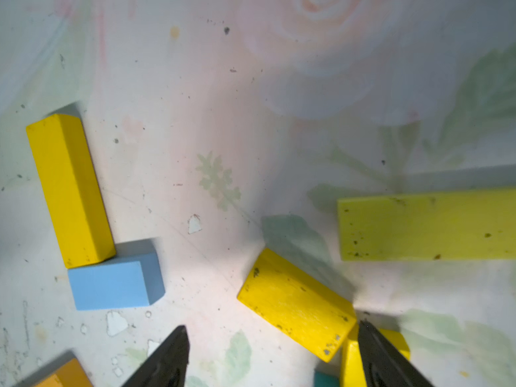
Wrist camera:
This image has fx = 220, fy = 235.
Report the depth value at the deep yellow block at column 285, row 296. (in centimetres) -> about 12.0 centimeters
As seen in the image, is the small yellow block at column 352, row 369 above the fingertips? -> no
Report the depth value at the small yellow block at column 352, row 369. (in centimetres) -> about 11.8 centimeters
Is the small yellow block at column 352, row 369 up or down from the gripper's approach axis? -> down
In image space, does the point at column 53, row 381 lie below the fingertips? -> yes
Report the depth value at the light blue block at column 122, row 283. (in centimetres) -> about 14.2 centimeters
